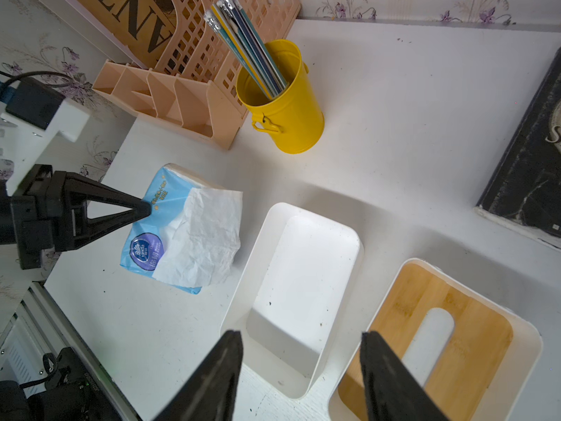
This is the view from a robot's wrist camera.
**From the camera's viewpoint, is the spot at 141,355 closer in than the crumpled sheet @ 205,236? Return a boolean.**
false

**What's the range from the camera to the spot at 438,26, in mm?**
approximately 346 mm

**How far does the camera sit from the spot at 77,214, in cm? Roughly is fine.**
approximately 25 cm

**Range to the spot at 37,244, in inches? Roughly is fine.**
approximately 8 in

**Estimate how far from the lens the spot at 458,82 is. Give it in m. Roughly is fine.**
approximately 0.31 m

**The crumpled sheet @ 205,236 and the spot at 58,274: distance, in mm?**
approximately 489 mm

